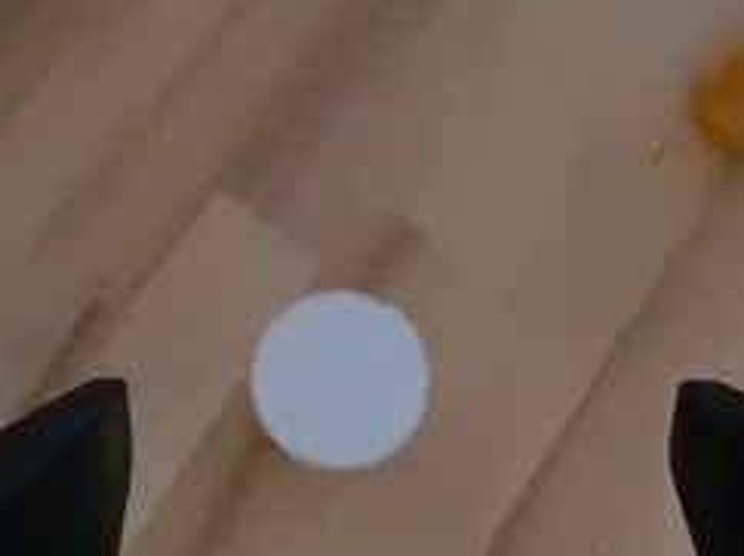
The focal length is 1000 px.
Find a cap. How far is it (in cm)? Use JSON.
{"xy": [342, 376], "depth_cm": 25.2}
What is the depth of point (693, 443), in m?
0.103
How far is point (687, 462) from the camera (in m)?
0.104
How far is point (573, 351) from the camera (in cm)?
32.2
